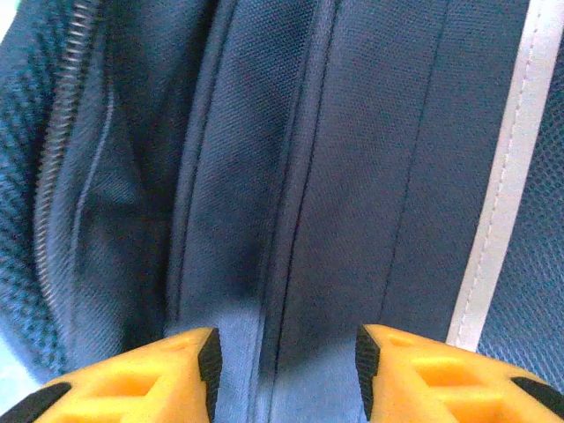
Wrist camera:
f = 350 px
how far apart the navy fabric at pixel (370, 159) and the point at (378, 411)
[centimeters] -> 6.5 cm
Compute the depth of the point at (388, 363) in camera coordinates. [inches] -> 2.7 in
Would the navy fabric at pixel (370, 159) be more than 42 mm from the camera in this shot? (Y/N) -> Y
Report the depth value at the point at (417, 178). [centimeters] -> 10.2 cm
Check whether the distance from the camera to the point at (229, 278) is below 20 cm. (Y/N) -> Y
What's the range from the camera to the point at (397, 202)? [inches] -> 4.1 in
